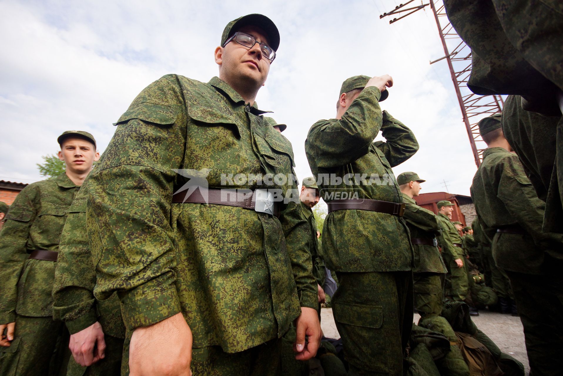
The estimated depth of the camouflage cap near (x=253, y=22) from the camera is 1.121 metres.
